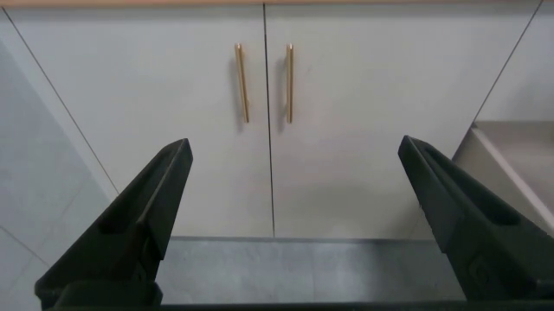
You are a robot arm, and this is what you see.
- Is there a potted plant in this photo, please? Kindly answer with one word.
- No
- Quick one: depth of the cabinet doors at pixel (273, 103)? [meters]
- 0.57 m.
- Give me the direct distance from the surface at (421, 244) to the cabinet doors at pixel (273, 103). [meters]
- 0.82 m.
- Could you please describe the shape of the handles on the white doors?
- The handles are long, thin, straight bars.
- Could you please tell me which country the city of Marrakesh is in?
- Marrakesh is in Morocco.
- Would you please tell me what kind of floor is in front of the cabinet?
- The floor is grey and looks like it is made of smooth tiles.
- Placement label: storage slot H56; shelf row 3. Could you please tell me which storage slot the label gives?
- Storage slot H56
